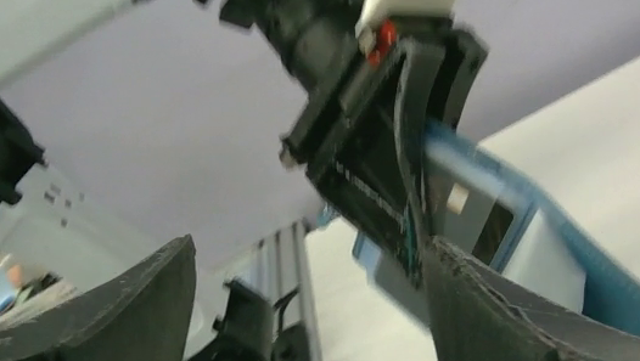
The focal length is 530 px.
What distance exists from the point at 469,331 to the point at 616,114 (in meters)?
0.609

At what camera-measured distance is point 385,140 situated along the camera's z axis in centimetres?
25.4

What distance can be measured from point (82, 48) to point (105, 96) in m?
0.066

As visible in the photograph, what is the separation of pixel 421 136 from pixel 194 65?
0.488m

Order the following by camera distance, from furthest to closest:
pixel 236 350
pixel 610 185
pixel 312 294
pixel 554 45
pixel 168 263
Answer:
pixel 554 45
pixel 312 294
pixel 610 185
pixel 236 350
pixel 168 263

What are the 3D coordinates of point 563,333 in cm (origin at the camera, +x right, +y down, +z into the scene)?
(3.7, 2.3, 7.9)

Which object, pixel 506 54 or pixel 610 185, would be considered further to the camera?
pixel 506 54

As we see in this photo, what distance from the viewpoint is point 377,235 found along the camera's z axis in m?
0.275

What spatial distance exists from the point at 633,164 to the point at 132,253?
1.633 feet

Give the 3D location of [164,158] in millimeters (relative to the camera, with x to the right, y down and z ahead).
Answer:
(-217, -30, 733)

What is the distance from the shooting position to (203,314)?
436 millimetres

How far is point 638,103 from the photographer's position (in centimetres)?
61.0

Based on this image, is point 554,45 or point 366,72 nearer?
point 366,72

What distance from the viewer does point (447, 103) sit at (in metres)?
0.256

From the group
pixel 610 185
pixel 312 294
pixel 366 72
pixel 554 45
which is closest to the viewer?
pixel 366 72

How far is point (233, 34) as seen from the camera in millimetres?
657

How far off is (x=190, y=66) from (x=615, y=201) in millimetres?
510

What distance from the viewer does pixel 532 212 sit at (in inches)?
8.91

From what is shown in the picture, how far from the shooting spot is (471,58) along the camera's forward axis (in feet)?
0.823

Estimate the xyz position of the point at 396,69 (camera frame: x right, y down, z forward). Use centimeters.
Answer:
(3.3, -4.8, 23.1)

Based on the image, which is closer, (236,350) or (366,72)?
(366,72)

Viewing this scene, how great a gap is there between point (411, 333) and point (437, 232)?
0.998ft

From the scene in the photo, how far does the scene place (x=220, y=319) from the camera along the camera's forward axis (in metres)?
0.450
